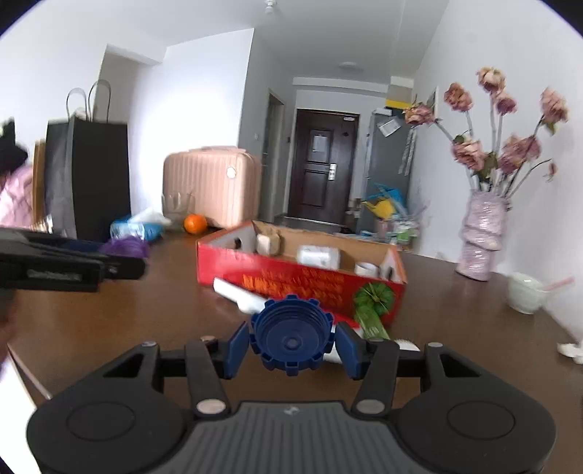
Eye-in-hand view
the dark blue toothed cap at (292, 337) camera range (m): 0.15
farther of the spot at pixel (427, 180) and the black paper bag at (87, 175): spot at pixel (427, 180)
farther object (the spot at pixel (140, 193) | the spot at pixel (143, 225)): spot at pixel (140, 193)
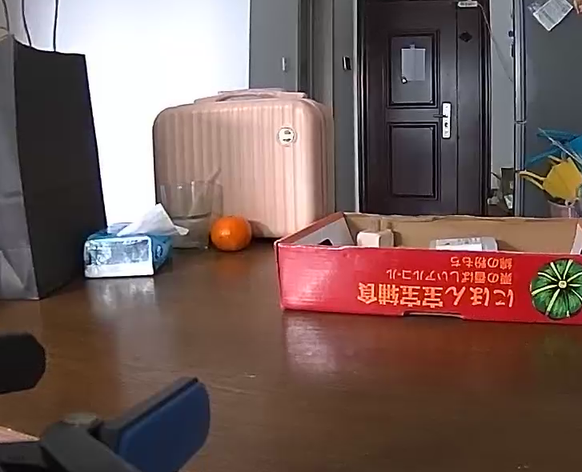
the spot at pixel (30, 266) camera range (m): 0.69
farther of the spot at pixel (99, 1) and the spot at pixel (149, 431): spot at pixel (99, 1)
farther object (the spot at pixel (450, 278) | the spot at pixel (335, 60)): spot at pixel (335, 60)
